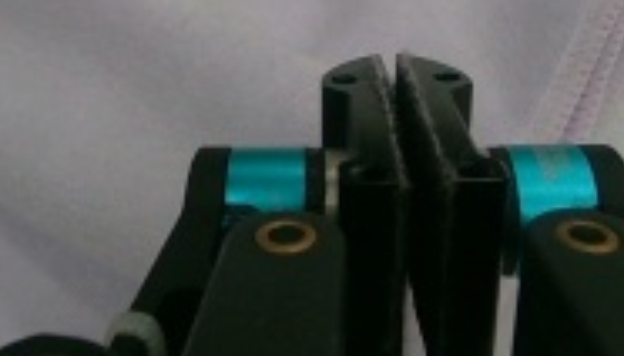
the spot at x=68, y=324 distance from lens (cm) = 15
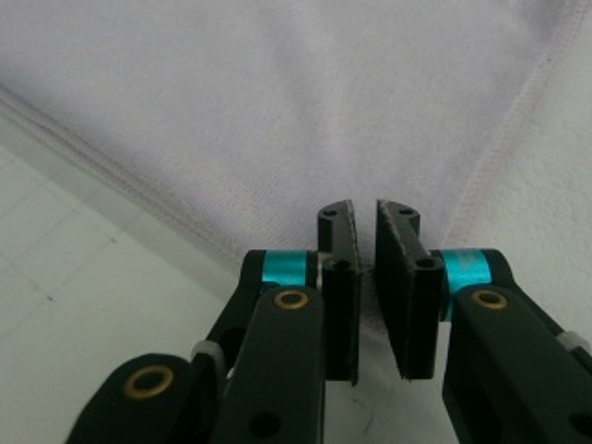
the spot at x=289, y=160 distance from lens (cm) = 14
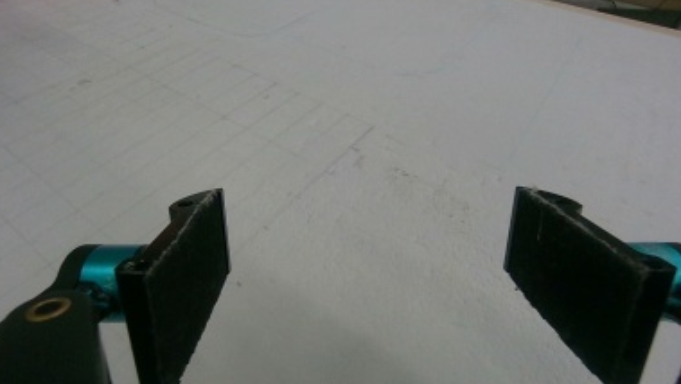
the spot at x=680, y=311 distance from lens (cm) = 7
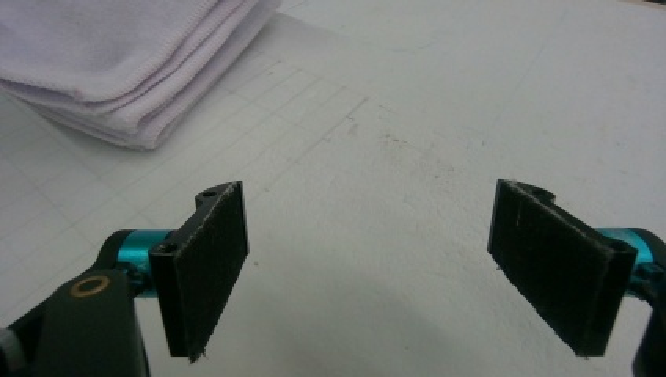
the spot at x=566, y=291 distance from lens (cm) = 7
